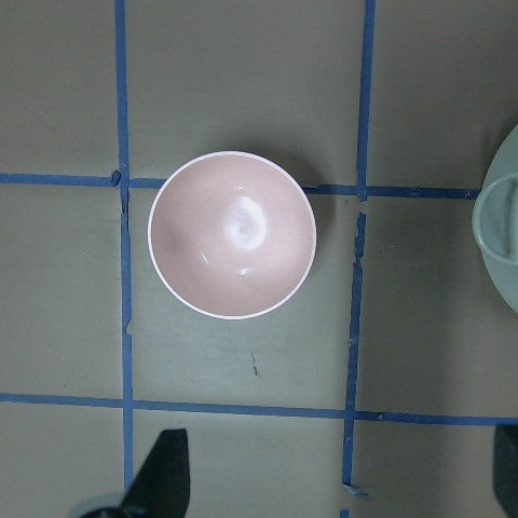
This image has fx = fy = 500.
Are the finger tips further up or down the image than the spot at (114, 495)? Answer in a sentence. The finger tips are further up in the image.
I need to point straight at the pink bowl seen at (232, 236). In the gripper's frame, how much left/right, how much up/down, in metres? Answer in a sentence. To line the gripper up with the pink bowl seen at (232, 236) in its own frame, it should move 0.079 m left and 0.045 m up.
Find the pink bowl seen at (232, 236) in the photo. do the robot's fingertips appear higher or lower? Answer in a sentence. The robot's fingertips are lower in the photo.
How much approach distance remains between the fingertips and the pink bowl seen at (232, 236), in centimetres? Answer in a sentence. Along where the gripper points, the separation between its tips and the pink bowl seen at (232, 236) is 34.8 cm.
